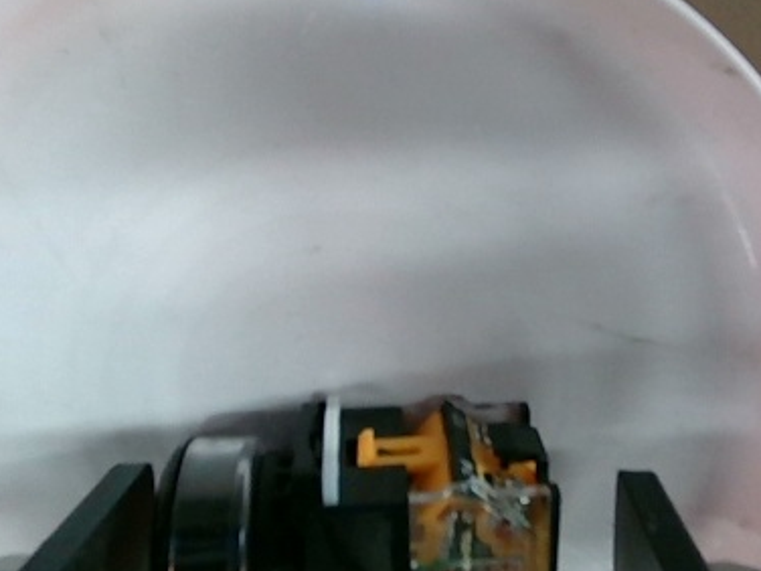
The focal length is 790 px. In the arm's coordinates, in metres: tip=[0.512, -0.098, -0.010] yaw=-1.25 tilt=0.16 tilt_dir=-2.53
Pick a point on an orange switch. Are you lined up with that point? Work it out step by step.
Orange switch: at (379, 535)
Going straight down, the gripper lands at: (392, 489)
Offset right in the picture ≈ -0.001 m
Offset up in the picture ≈ 0.016 m, after correcting for the viewing angle (in raw pixels, the point is below the landing spot)
Picture right, in the arm's axes = (cos(yaw), sin(yaw)) = (cos(-1.25), sin(-1.25)) = (0.315, -0.949)
Picture up, in the arm's axes = (-sin(yaw), cos(yaw)) = (0.949, 0.315)
Move = offset right × picture right + offset up × picture up = -0.001 × (0.315, -0.949) + 0.016 × (0.949, 0.315) = (0.015, 0.006) m
Goal = tip + move = (0.512, -0.098) + (0.015, 0.006) = (0.527, -0.092) m
Distance to move = √(0.015² + 0.006²) = 0.016 m
Lined up (within 0.02 m)? 0.016 < 0.02, so yes
